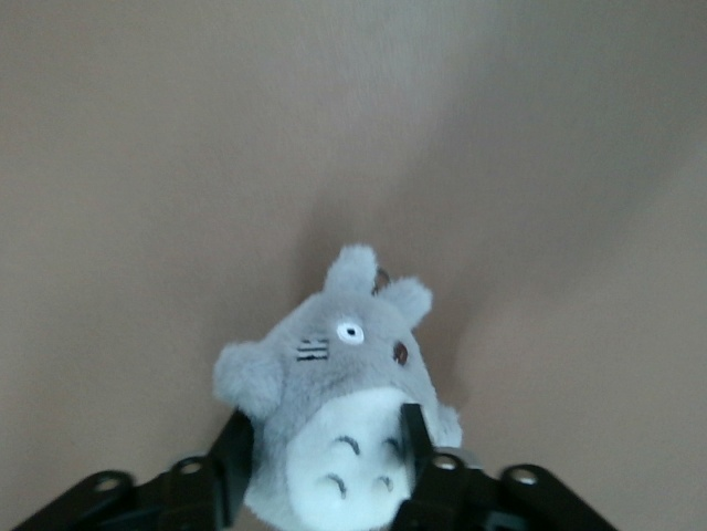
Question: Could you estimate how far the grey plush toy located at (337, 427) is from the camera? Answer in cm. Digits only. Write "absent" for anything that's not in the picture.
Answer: 13.1

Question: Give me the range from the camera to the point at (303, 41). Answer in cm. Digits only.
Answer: 18.5

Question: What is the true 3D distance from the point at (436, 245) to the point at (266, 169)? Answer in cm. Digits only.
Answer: 8.5

